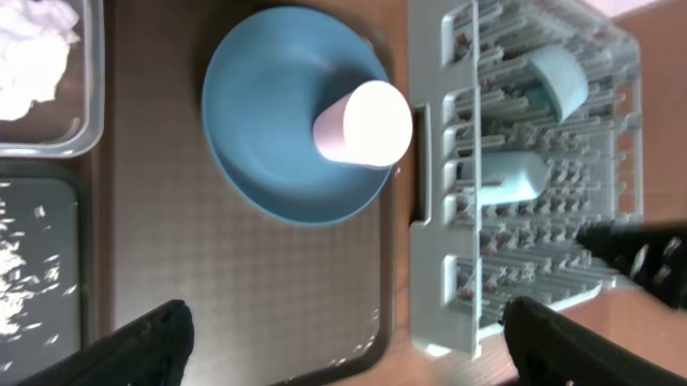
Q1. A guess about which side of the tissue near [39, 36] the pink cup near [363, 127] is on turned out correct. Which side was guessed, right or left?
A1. right

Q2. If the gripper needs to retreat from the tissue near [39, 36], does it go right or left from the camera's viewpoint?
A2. right

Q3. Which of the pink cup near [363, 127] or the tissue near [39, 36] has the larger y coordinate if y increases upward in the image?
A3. the tissue

